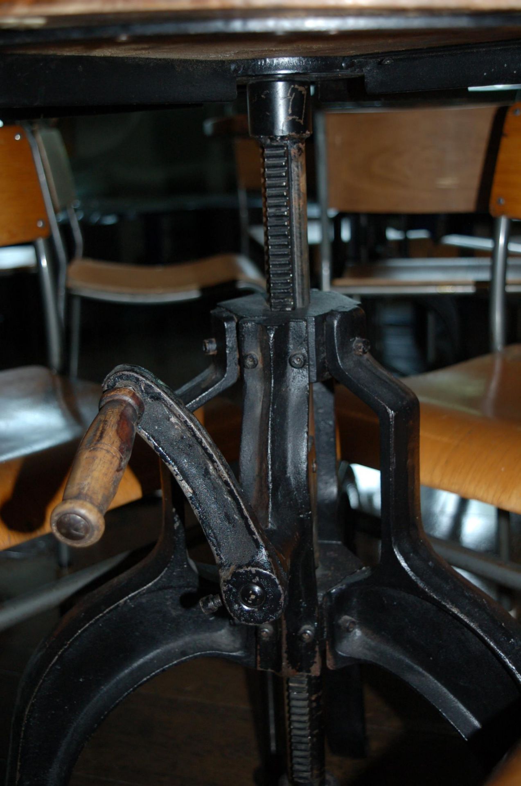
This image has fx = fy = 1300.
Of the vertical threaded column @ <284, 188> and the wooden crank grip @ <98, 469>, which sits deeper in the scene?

the vertical threaded column

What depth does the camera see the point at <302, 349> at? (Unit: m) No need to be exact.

approx. 0.97 m

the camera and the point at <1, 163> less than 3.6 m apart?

yes

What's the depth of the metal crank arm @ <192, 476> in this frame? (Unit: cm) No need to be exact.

approx. 88 cm

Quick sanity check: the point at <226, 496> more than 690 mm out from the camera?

yes

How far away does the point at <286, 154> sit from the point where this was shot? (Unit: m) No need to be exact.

approx. 0.98 m

